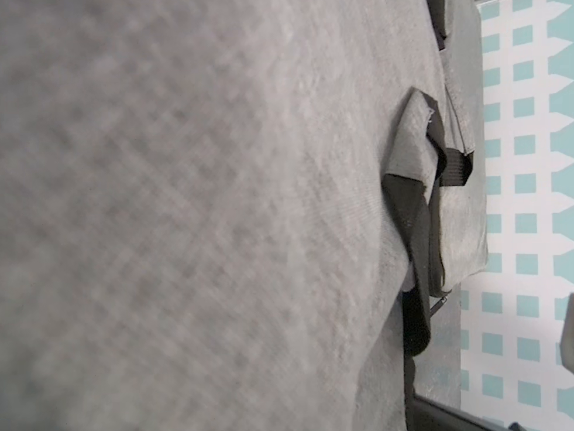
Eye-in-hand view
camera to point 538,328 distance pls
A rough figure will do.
Roughly 59 cm.
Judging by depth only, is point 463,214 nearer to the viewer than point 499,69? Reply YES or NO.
YES.
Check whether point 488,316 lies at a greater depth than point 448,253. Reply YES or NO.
YES.
